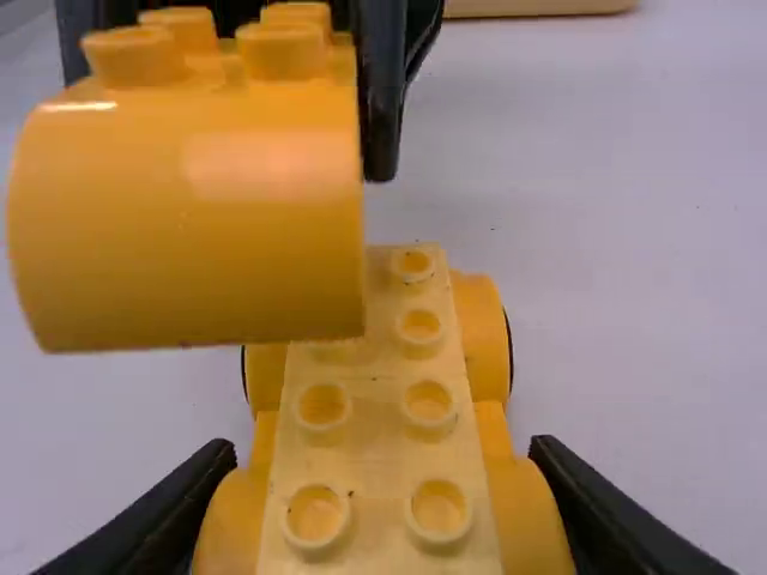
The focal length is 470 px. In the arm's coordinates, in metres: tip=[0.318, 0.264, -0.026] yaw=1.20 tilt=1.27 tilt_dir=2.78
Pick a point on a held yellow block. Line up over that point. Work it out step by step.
Held yellow block: at (198, 216)
Spot straight below the gripper: (388, 465)
Offset right in the picture ≈ -0.017 m
Offset up in the picture ≈ -0.010 m, ignoring height (the point only appears above the landing spot because of the viewpoint)
Picture right, in the arm's axes = (cos(yaw), sin(yaw)) = (cos(1.20), sin(1.20)) = (0.362, 0.932)
Picture up, in the arm's axes = (-sin(yaw), cos(yaw)) = (-0.932, 0.362)
Move = offset right × picture right + offset up × picture up = -0.017 × (0.362, 0.932) + (-0.010) × (-0.932, 0.362) = (0.003, -0.019) m
Goal = tip + move = (0.318, 0.264) + (0.003, -0.019) = (0.321, 0.245) m
Distance to move = √(0.003² + (-0.019)²) = 0.019 m
Already lined up (within 0.02 m)? 0.019 < 0.02, so yes
